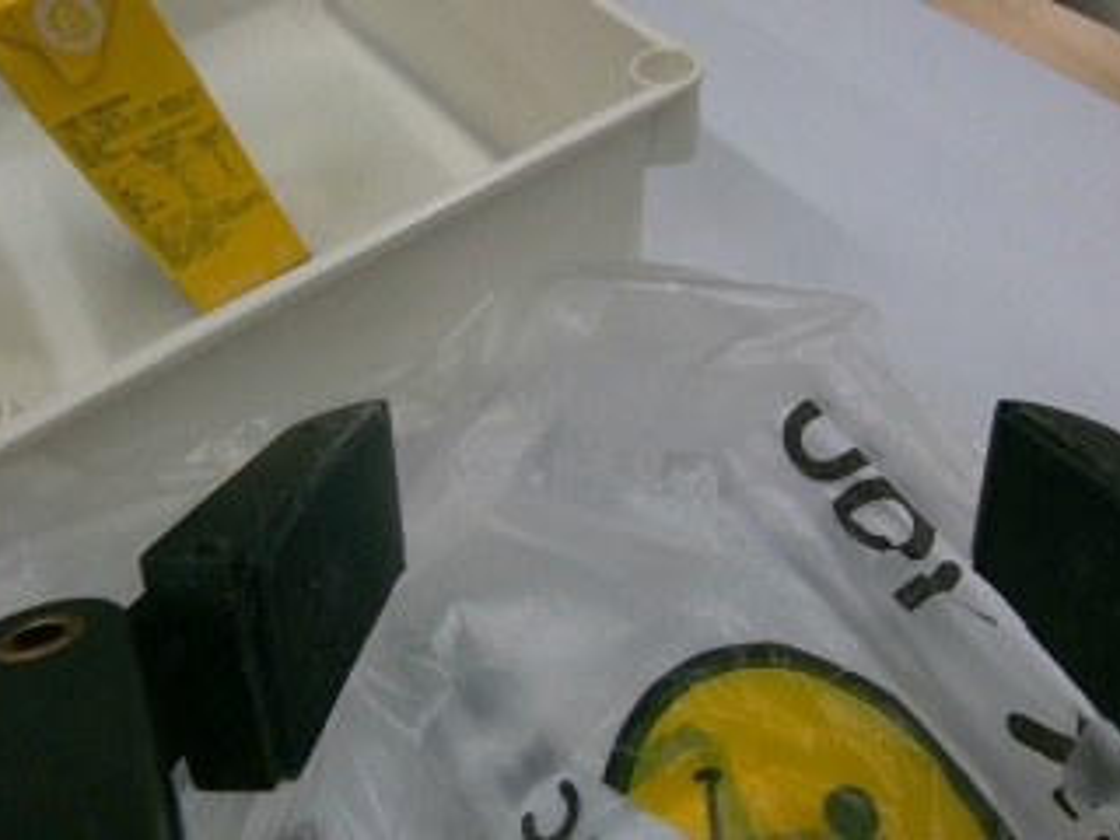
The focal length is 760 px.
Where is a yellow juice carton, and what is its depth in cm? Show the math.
Location: (134, 148)
Endpoints: (79, 171), (193, 73)
Span in the image = sqrt((193 - 79)^2 + (171 - 73)^2) = 150 px
True span: about 4.2 cm
Depth = focal length * true span / span in the image = 760 * 4.2 / 150 = 21.3 cm
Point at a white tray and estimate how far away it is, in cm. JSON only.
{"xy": [484, 246], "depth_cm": 18.8}
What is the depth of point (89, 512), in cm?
15.1
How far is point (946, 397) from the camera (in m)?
0.228
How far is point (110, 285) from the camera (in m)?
0.273
